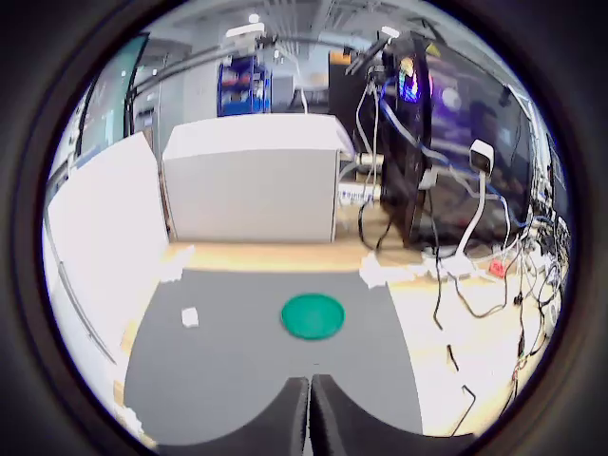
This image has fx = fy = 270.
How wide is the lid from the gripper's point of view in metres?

I'd say 0.088 meters.

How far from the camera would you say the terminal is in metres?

About 0.342 meters from the camera.

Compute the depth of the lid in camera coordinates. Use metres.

Somewhere near 0.352 meters.

